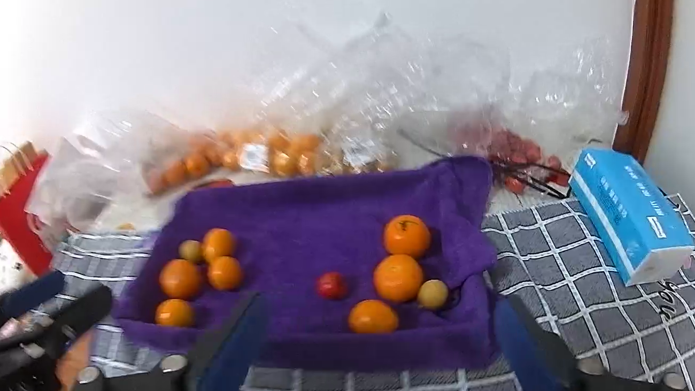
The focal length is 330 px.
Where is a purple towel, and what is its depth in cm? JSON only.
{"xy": [296, 230], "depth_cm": 35.8}
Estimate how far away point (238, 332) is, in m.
0.084
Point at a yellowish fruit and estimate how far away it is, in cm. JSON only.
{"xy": [433, 293], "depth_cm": 25.6}
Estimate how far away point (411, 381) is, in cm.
22.3
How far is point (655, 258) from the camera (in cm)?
22.0
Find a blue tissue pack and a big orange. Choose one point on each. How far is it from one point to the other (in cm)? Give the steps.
Blue tissue pack: pixel (647, 240), depth ≈ 22.3 cm
Big orange: pixel (398, 278), depth ≈ 26.3 cm
Offset across the image ≈ 22.6 cm
Depth offset = 26.3 − 22.3 = 4.0 cm
Total distance = √(offset across the image² + depth offset²) = √(22.6² + 4.0²) = 23.0 cm
